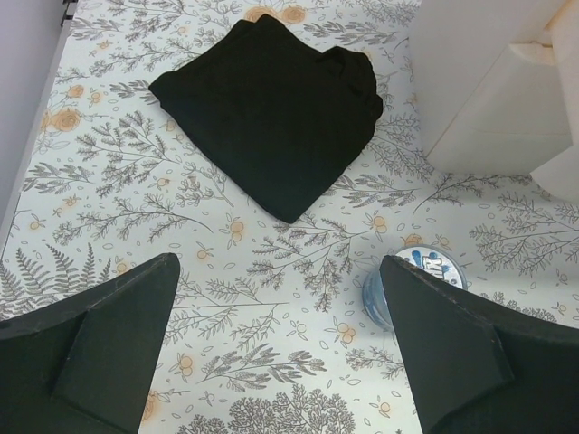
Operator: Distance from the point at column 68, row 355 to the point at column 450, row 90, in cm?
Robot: About 32.9 centimetres, straight-line.
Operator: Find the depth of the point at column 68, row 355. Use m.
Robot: It's 0.075 metres away.
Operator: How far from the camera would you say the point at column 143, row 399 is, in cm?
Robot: Close to 11.5 centimetres.
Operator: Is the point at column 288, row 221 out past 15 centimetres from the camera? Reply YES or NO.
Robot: YES.
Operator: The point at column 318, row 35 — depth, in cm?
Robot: Approximately 41.9 centimetres.
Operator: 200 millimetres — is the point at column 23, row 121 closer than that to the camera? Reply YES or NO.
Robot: NO.
